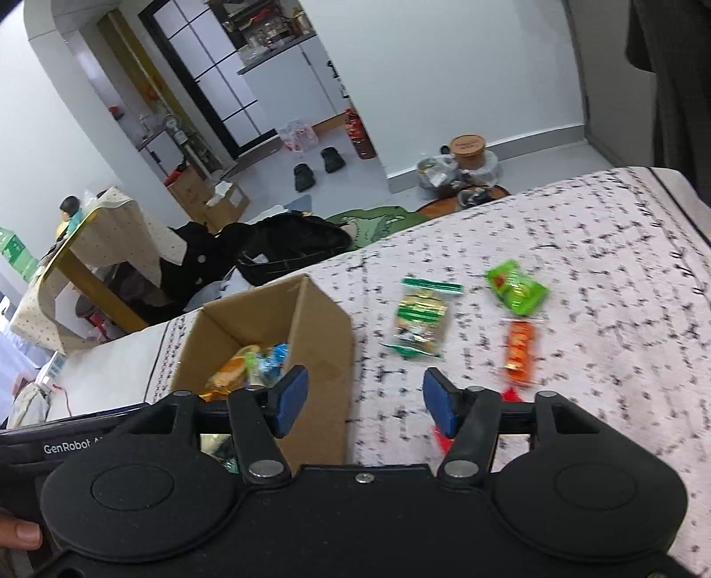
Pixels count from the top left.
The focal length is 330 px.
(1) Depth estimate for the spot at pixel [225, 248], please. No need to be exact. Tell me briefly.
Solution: Around 144 cm.
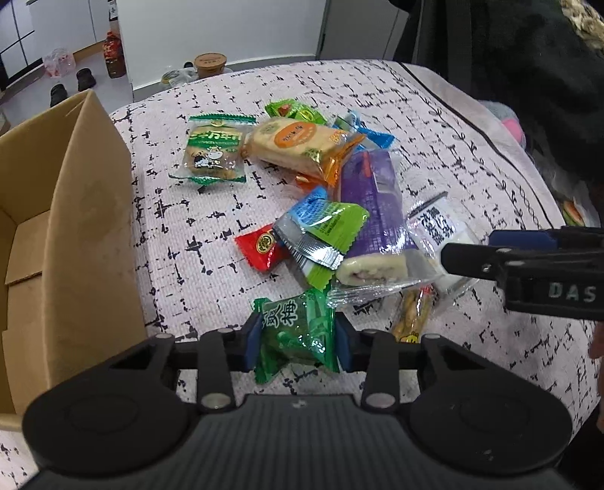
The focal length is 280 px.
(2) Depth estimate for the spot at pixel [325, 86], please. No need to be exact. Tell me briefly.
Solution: Around 30 cm.
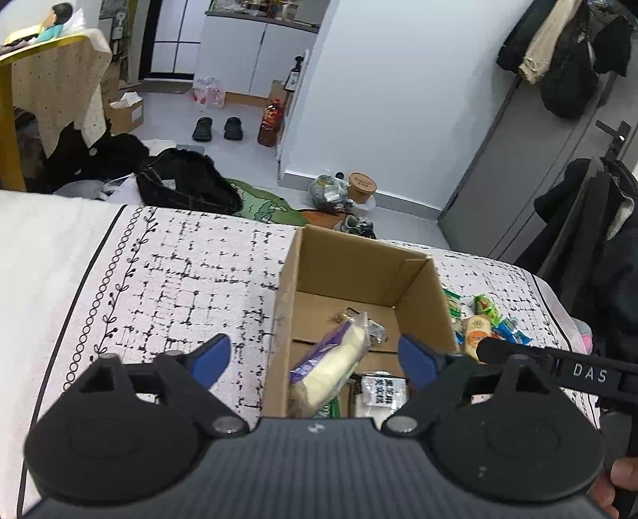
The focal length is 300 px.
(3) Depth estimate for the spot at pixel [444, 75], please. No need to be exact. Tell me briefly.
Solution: Around 103 cm.
